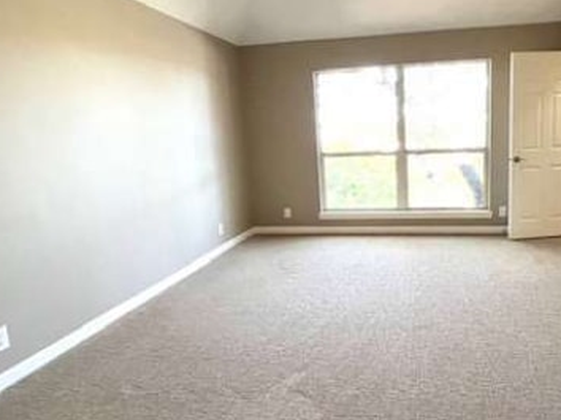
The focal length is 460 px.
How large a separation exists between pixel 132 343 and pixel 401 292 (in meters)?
1.94

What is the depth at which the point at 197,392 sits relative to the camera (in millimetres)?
2502

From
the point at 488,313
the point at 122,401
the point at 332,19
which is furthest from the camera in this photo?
the point at 332,19

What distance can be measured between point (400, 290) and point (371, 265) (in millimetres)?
736

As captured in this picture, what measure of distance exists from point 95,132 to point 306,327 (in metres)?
1.99

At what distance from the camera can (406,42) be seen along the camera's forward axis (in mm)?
5059

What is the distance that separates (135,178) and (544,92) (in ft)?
13.5

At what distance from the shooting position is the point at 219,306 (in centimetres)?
363

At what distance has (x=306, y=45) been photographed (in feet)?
17.8

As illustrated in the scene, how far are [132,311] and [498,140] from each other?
4.09 m

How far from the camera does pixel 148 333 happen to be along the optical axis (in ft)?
10.8

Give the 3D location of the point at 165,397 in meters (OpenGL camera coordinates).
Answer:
(-0.55, -0.95, -2.50)

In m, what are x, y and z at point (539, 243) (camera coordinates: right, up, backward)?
(2.79, -0.36, -4.49)

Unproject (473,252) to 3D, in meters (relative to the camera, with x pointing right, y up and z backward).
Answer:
(1.97, -0.44, -4.36)

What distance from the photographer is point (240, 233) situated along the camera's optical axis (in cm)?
568

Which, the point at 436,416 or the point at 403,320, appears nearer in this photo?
the point at 436,416

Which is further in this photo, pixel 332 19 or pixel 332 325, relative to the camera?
pixel 332 19

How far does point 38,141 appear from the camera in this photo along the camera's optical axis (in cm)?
300

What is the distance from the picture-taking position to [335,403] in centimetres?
224

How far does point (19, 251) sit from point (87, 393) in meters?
0.91

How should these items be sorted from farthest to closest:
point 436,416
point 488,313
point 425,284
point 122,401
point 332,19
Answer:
point 332,19 → point 425,284 → point 488,313 → point 122,401 → point 436,416

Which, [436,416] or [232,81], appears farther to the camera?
[232,81]

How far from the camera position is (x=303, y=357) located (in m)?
2.71
